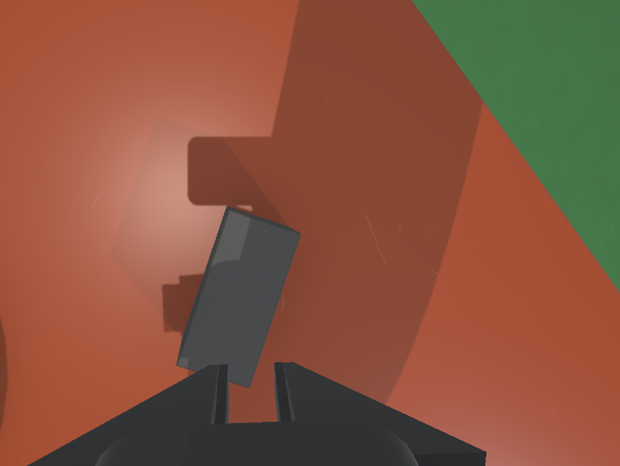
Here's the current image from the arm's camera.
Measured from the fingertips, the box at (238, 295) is 11.4 cm away.
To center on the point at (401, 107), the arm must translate right.
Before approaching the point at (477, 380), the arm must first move 14.1 cm to the right and 10.6 cm down.
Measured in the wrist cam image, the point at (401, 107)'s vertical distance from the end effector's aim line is 5.6 cm up.
